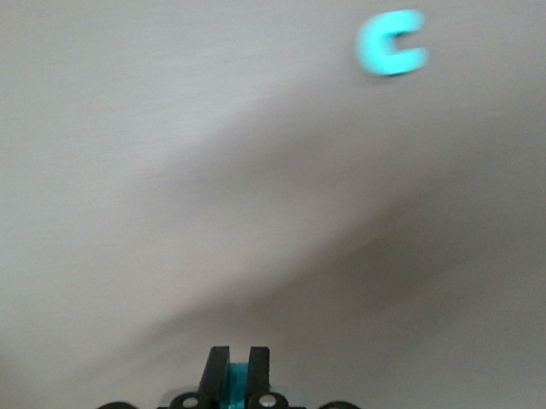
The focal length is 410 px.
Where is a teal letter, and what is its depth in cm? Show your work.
Location: (379, 57)
Edges: (387, 12), (394, 74)
Span in pixels = sqrt((394 - 387)^2 + (74 - 12)^2) = 62 px
True span ≈ 2.4 cm
Distance = focal length * true span / span in pixels = 410 * 2.4 / 62 = 15.9 cm
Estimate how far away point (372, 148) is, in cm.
18.1
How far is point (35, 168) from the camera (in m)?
0.19
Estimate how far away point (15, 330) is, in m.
0.21
